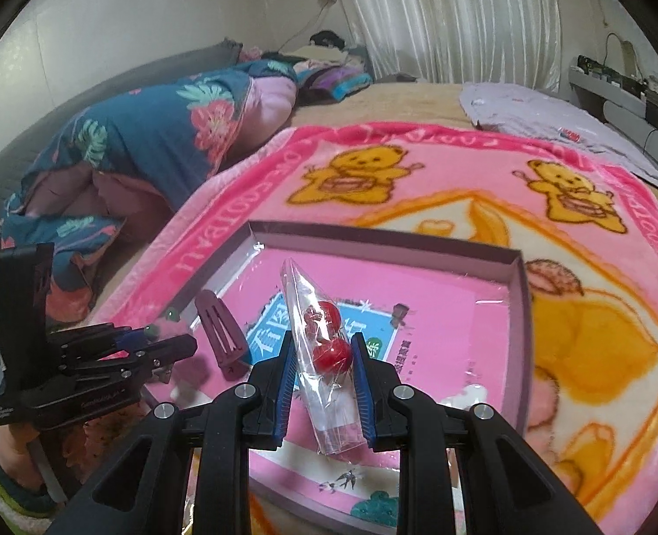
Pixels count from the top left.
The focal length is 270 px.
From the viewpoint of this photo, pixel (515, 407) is 0.118 meters away.
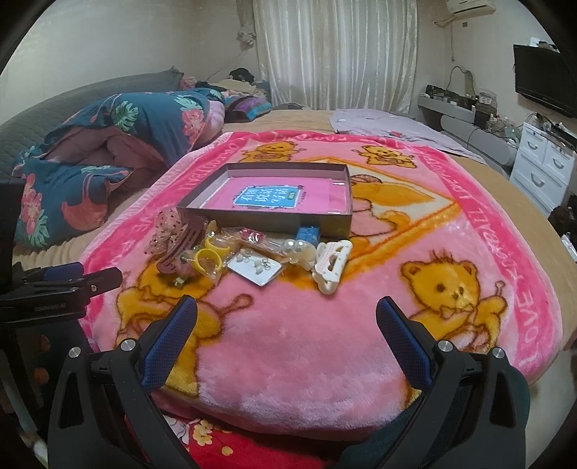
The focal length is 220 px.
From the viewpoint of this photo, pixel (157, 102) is 0.510 meters away.
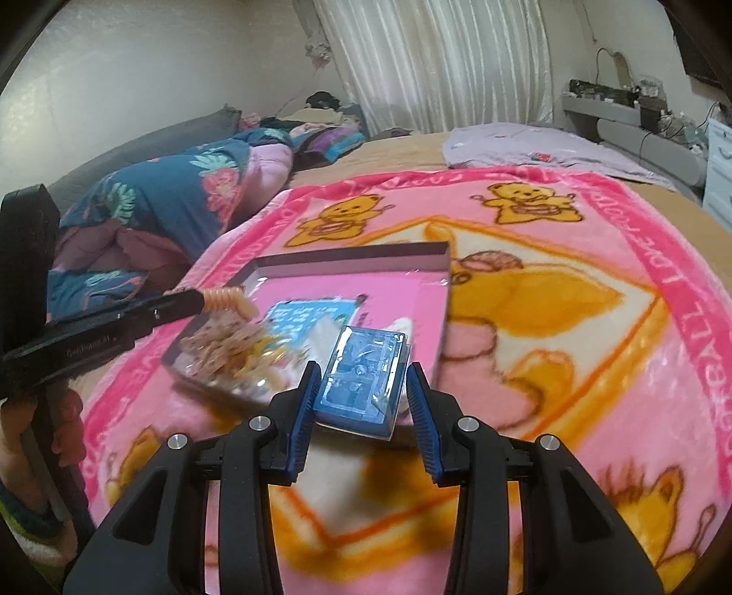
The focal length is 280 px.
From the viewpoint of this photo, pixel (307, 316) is 0.318 meters away.
